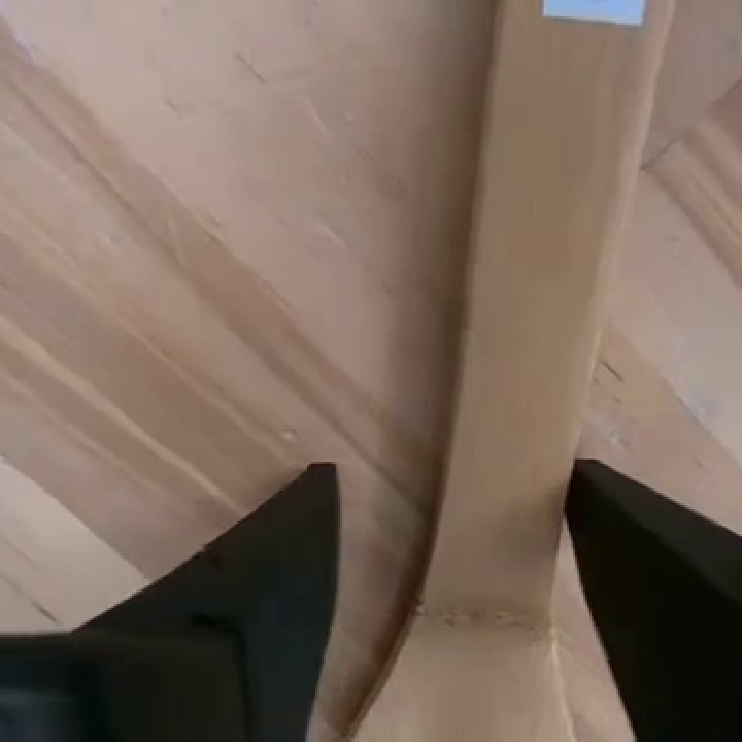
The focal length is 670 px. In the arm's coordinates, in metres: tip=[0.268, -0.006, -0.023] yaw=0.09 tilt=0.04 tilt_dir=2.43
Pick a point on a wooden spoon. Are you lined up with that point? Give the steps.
Wooden spoon: pixel (468, 687)
Spot straight below the gripper: (465, 486)
Offset right in the image ≈ 0.000 m
Offset up in the image ≈ -0.029 m
Image right, in the arm's axes = (cos(yaw), sin(yaw)) = (cos(0.09), sin(0.09)) = (0.996, 0.090)
Image up, in the arm's axes = (-sin(yaw), cos(yaw)) = (-0.090, 0.996)
Move = offset right × image right + offset up × image up = 0.000 × (0.996, 0.090) + (-0.029) × (-0.090, 0.996) = (0.003, -0.029) m
New position = tip + move = (0.268, -0.006) + (0.003, -0.029) = (0.271, -0.035) m
Distance to move = √(0.003² + (-0.029)²) = 0.029 m
Lined up (within 0.02 m)? 0.029 ≥ 0.02, so no
